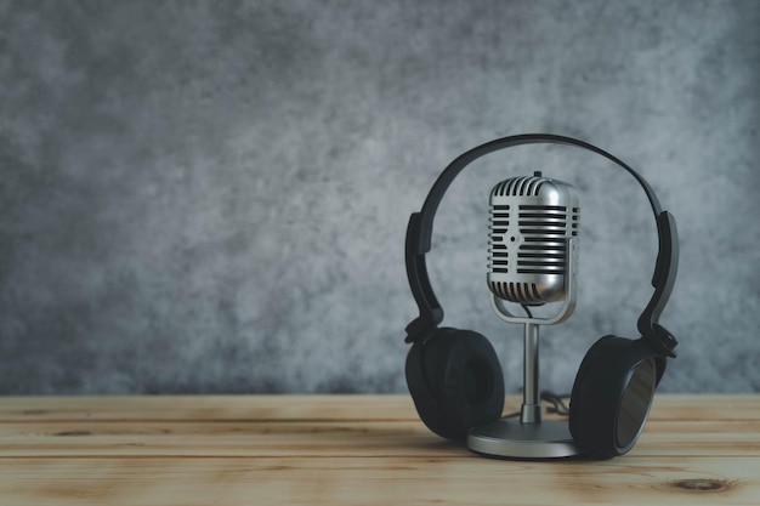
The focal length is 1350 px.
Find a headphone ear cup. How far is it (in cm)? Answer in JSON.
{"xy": [612, 396], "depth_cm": 81.1}
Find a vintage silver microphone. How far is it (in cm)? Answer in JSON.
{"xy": [526, 284], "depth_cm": 84.3}
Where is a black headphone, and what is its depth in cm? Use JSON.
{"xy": [476, 367], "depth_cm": 89.6}
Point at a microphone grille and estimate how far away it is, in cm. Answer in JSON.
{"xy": [531, 238], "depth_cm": 84.4}
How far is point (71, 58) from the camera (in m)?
1.14
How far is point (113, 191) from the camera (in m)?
1.14
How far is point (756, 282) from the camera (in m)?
1.15
